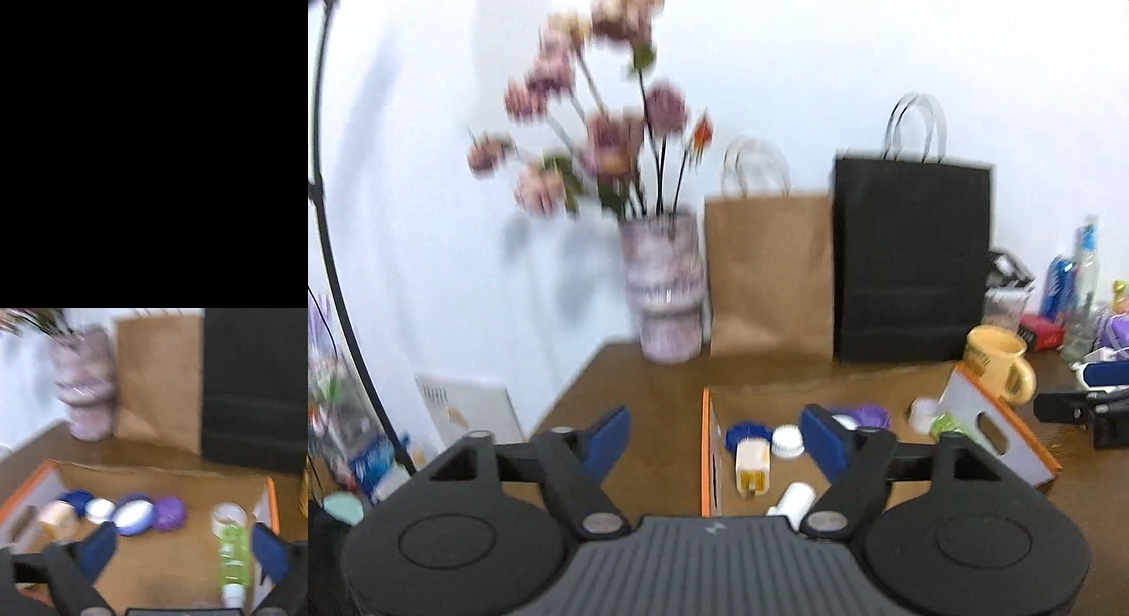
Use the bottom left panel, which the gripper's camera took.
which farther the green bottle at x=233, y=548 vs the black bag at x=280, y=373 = black bag
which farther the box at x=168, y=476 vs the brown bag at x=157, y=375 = brown bag
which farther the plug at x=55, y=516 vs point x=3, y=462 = point x=3, y=462
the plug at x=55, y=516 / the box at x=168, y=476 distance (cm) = 16.4
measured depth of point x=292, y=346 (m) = 0.386
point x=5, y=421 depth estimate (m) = 0.973
